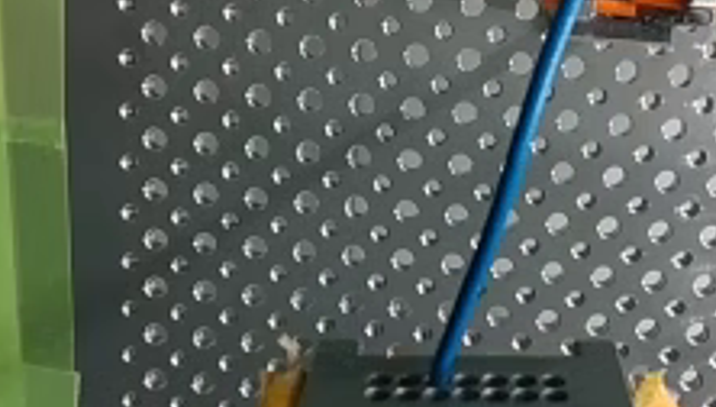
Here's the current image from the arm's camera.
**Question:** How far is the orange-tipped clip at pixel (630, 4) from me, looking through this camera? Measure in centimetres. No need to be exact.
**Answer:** 20

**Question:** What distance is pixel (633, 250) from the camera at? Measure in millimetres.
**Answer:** 377

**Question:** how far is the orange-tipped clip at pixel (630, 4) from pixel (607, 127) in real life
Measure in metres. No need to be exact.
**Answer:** 0.17

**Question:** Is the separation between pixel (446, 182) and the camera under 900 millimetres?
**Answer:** Yes

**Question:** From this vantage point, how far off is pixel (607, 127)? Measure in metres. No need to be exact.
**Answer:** 0.37

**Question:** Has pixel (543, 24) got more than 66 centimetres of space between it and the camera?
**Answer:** No

